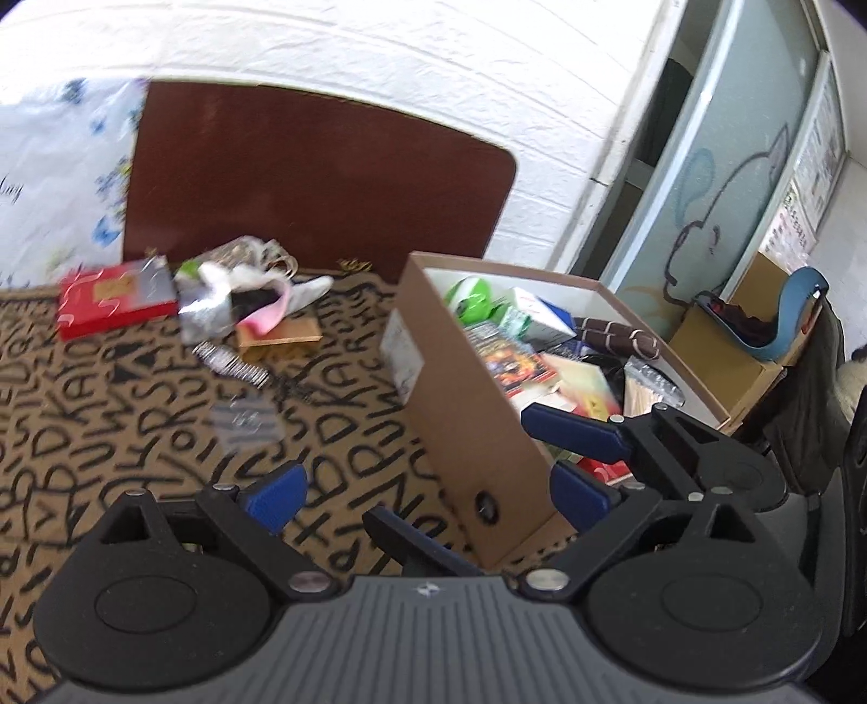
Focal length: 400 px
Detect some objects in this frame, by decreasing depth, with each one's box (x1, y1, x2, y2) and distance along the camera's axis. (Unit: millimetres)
- brown cardboard box: [671, 253, 815, 433]; 896 mm
- dark brown board: [124, 81, 515, 281]; 432 mm
- clear plastic packet: [179, 236, 298, 278]; 399 mm
- clear plastic packet: [624, 356, 685, 417]; 365 mm
- small wooden box: [236, 317, 322, 362]; 365 mm
- clear plastic packet: [178, 284, 234, 346]; 352 mm
- green ball: [445, 276, 493, 325]; 352 mm
- red box: [57, 257, 178, 341]; 313 mm
- clear plastic packet: [210, 396, 286, 452]; 305 mm
- brown cardboard box: [383, 253, 728, 568]; 265 mm

